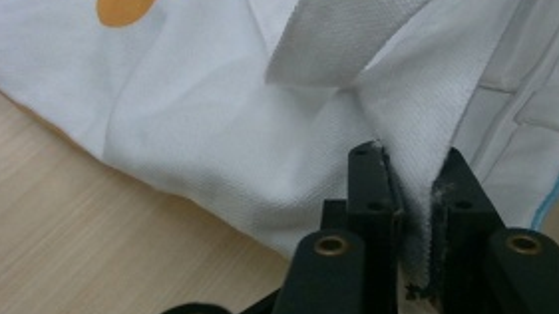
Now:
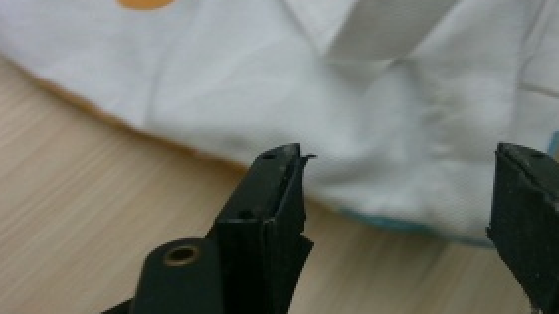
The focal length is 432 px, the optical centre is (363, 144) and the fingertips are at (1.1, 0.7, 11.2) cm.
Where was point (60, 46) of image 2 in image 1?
[39, 69]
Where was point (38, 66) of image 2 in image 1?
[16, 91]
